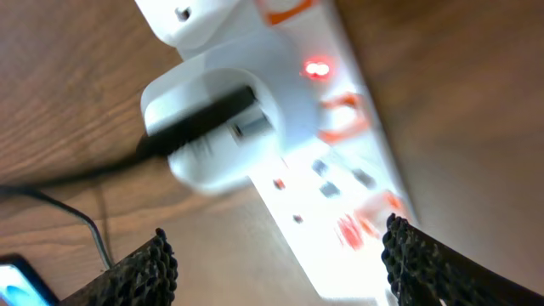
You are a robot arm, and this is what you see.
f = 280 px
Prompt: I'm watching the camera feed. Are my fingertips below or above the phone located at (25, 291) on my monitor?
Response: above

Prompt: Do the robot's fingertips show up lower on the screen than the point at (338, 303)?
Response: no

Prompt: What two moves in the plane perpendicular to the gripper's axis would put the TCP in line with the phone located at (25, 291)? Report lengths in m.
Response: left: 0.26 meters and down: 0.19 meters

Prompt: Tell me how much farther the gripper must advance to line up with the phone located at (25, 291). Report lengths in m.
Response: approximately 0.13 meters

